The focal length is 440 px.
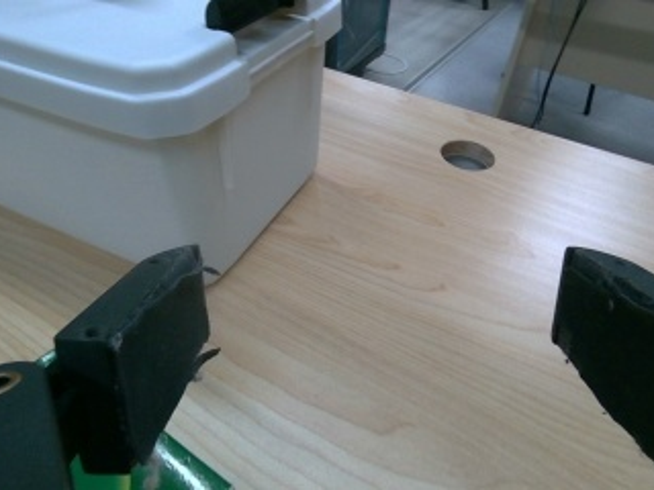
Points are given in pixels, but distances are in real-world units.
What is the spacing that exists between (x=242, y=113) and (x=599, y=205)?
11.67 inches

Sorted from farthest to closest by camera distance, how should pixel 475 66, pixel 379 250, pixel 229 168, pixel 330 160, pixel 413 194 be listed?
pixel 475 66 → pixel 330 160 → pixel 413 194 → pixel 379 250 → pixel 229 168

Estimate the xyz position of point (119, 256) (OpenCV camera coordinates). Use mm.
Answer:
(-136, 7, 296)

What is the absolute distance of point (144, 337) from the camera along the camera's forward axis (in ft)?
0.23

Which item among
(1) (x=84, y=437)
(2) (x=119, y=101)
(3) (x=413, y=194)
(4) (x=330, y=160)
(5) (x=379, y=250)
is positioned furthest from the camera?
(4) (x=330, y=160)

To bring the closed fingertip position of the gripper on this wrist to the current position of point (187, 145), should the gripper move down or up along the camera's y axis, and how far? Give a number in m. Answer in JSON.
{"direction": "up", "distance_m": 0.053}

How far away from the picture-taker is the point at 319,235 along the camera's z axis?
0.32 meters

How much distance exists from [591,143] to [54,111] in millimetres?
1854

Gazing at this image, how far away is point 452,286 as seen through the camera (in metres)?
0.29

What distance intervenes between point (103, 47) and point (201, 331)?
14.7 cm

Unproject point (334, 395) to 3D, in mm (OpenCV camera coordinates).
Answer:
(4, 78, 231)

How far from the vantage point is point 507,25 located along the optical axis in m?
2.52

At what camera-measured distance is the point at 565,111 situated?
181.8cm

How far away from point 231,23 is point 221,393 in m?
0.18

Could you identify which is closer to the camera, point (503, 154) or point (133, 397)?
point (133, 397)

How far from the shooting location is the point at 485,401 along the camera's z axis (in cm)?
23.0

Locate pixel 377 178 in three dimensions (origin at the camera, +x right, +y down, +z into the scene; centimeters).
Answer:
(4.2, -5.5, 36.9)

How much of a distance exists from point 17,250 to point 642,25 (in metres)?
1.45

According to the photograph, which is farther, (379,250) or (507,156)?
(507,156)

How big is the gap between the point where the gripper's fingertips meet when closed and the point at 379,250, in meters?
0.20

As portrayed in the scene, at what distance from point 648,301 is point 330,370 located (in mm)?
188

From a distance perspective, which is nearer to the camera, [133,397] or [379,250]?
[133,397]

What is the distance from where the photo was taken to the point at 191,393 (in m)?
0.23

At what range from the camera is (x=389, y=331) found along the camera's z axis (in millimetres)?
260

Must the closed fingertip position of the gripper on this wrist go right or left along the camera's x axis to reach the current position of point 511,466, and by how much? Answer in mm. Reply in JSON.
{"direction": "right", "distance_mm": 75}

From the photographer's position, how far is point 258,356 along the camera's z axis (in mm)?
246

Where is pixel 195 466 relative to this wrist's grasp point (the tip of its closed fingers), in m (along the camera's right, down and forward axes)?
(-0.052, 0.056, 0.019)
